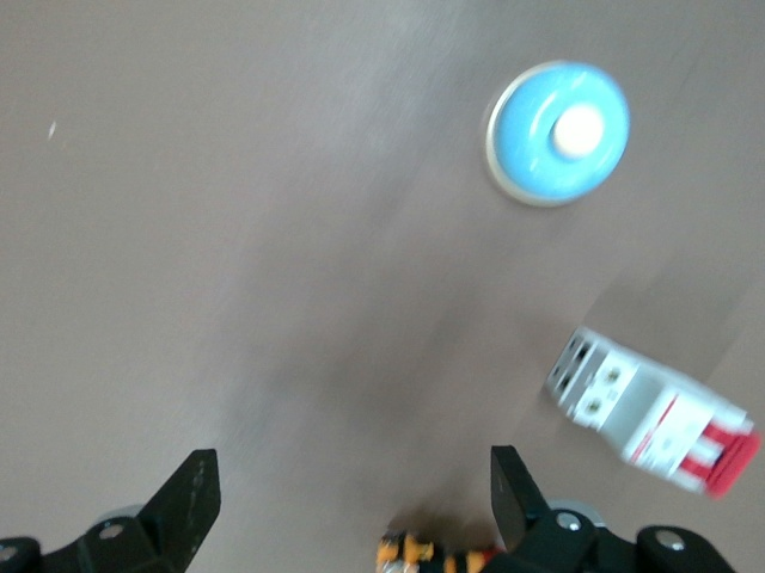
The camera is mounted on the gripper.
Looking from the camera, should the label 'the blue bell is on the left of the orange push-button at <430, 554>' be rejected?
yes
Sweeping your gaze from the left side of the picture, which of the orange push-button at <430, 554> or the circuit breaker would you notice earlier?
the orange push-button
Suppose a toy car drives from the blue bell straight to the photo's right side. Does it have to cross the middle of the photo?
no
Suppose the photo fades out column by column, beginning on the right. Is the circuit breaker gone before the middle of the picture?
yes
